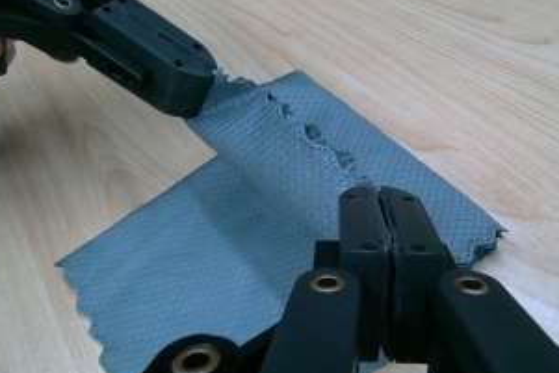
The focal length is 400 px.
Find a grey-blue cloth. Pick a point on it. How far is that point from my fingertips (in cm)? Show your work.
Where the fingertips would meet: at (374, 238), depth ≈ 11.2 cm
Grey-blue cloth: at (188, 270), depth ≈ 16.4 cm
Forward = object depth - fingertip depth = 16.4 - 11.2 = 5.2 cm
Right of the fingertips ≈ -7.2 cm
Down from the fingertips ≈ 1.7 cm
Distance = √(forward² + right² + down²) = √(5.2² + (-7.2)² + 1.7²) = 9.0 cm
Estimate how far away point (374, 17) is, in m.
0.25
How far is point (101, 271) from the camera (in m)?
0.17
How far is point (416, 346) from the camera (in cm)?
8.0
